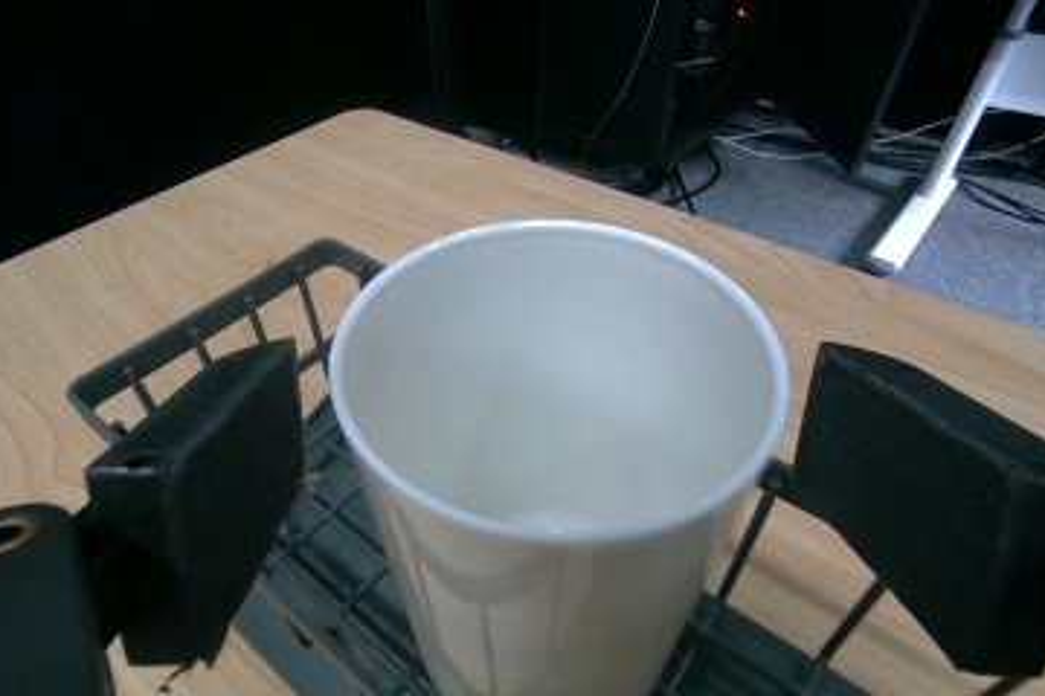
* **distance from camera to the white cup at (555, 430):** 15.3 centimeters.
